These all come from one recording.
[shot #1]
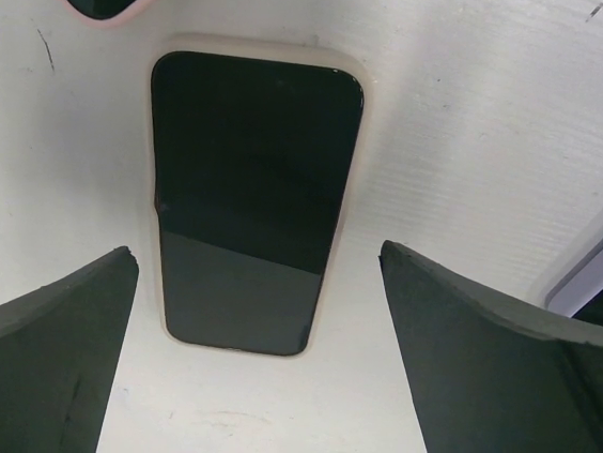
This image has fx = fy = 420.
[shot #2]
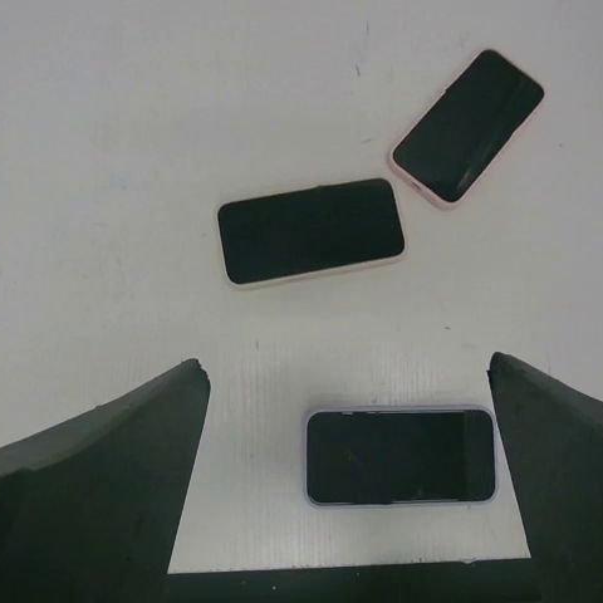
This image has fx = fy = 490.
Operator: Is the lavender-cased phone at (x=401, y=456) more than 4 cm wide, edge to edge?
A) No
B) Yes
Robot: B
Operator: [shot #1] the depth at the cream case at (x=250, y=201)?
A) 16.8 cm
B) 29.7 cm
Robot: A
